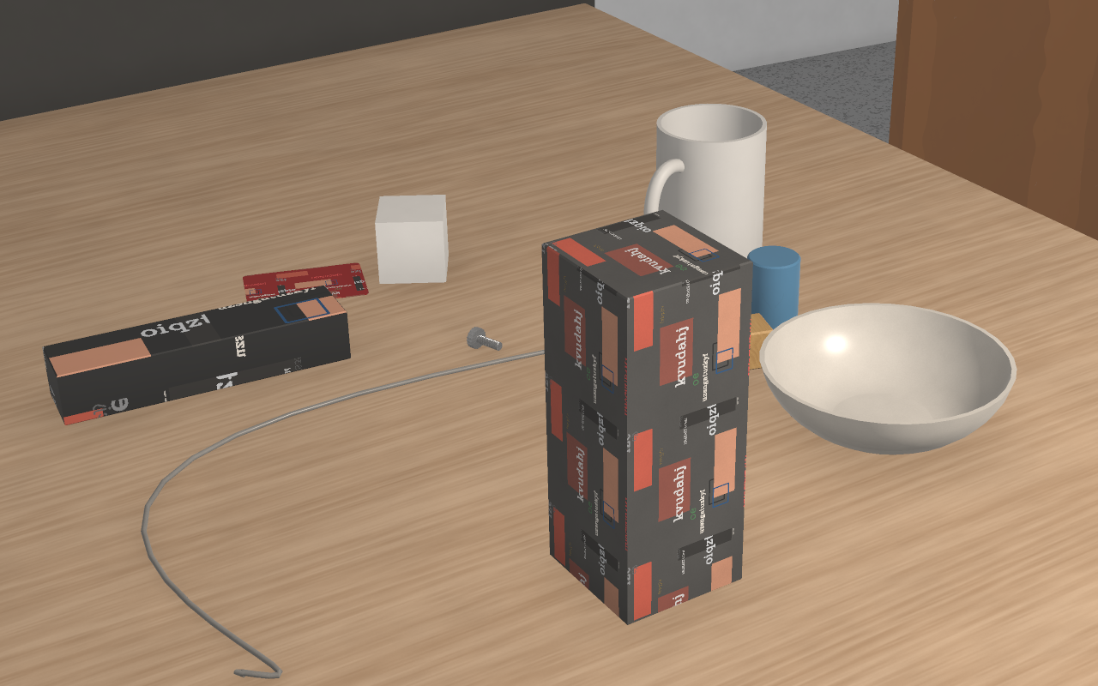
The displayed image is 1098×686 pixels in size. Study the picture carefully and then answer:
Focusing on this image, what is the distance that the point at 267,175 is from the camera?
1455mm

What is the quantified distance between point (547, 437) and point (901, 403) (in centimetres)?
27.6

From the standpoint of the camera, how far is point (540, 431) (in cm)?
107.9

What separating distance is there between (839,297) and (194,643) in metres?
0.542

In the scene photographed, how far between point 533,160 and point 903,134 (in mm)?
1497

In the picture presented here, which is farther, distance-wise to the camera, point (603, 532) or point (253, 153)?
point (253, 153)

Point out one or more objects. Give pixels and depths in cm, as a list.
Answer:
- bolt (480, 339): 117.0 cm
- mug (712, 172): 122.4 cm

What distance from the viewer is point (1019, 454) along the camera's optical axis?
3.426 ft

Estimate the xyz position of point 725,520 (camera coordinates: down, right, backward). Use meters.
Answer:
(0.093, 0.092, -0.913)

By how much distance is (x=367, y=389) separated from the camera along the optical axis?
3.689 ft

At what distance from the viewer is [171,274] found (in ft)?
4.231

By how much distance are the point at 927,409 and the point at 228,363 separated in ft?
1.455

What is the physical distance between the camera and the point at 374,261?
1301mm

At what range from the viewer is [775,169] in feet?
4.730

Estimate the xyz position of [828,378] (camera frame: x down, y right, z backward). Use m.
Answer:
(0.023, 0.177, -1.110)

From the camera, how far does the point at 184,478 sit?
3.414ft

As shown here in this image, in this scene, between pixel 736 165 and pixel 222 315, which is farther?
pixel 736 165
